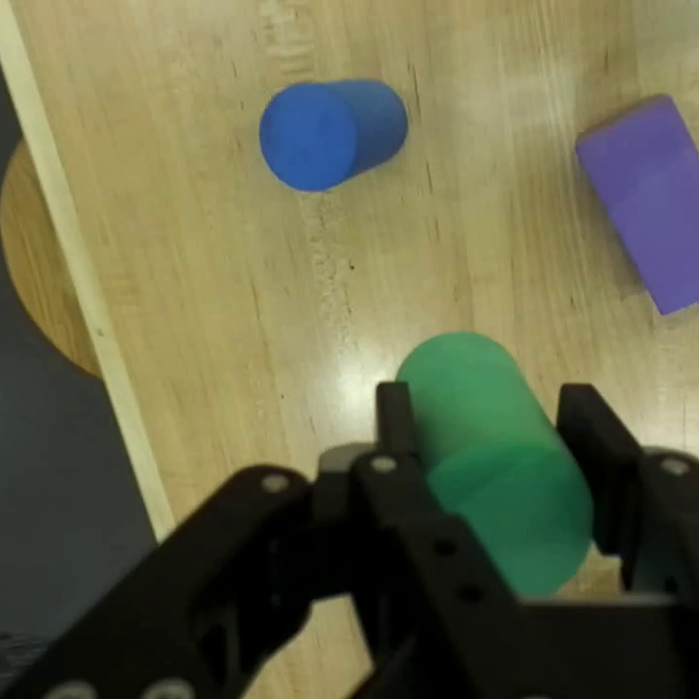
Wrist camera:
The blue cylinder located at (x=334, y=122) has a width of four centimetres.
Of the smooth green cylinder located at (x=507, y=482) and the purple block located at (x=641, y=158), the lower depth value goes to the smooth green cylinder.
